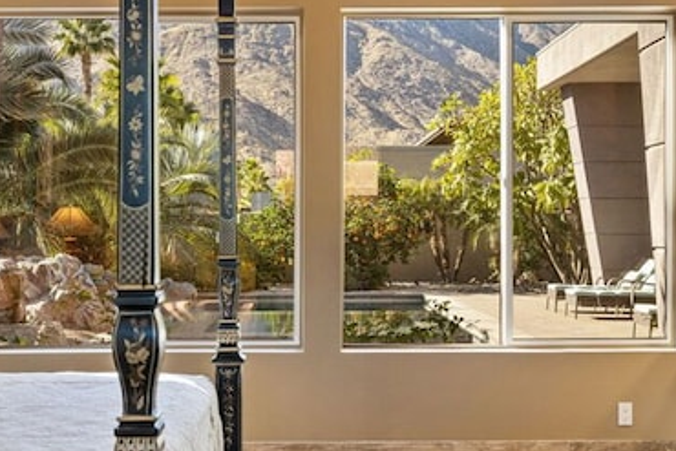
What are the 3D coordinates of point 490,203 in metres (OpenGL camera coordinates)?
(0.87, 0.13, -4.81)

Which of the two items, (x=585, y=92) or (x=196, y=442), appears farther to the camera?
(x=585, y=92)

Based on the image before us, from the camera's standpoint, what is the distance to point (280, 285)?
4709 mm

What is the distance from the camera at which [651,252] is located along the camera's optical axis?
481 cm

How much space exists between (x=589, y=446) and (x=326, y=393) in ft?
4.84

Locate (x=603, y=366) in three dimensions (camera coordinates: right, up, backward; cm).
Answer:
(146, -77, -464)

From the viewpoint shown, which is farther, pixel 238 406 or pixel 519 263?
pixel 519 263

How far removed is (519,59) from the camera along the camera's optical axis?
479 cm

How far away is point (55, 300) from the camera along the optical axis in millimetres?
4668

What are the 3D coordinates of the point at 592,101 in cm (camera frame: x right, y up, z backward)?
(146, 71, -485)

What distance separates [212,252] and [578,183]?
212cm

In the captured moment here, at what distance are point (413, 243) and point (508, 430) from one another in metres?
1.15

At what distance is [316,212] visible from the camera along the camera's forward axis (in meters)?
4.60

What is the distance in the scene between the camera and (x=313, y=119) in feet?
15.1

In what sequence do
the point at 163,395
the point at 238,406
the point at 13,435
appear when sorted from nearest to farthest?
1. the point at 13,435
2. the point at 163,395
3. the point at 238,406

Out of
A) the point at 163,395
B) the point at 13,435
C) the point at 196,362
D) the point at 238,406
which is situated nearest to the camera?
the point at 13,435

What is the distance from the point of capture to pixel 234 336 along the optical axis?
132 inches

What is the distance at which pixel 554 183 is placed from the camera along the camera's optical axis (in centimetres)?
481

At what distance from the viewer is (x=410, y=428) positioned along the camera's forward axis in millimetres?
4588

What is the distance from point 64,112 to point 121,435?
11.2ft

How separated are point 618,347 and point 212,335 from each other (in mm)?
2285

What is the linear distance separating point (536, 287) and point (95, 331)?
251cm
